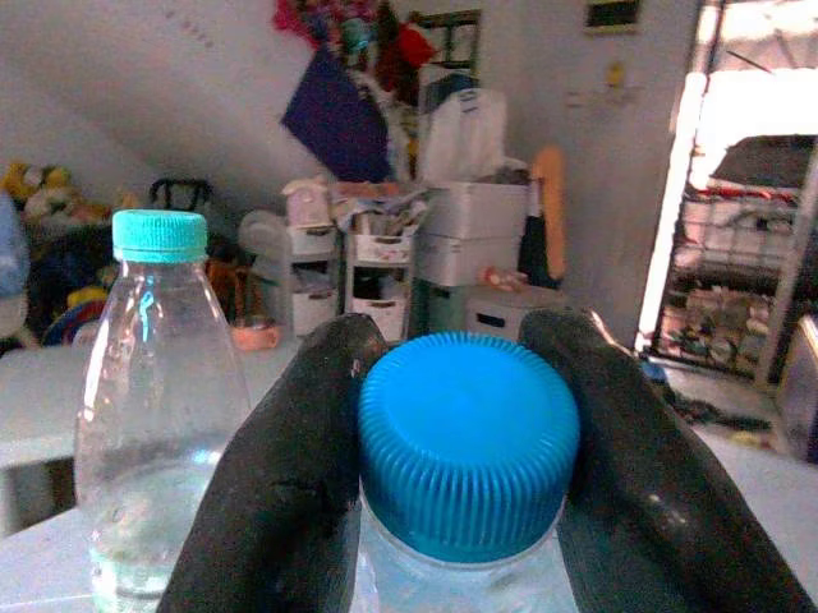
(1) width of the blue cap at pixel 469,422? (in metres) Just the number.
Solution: 0.027
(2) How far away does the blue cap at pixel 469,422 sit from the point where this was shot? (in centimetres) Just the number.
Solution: 6.6
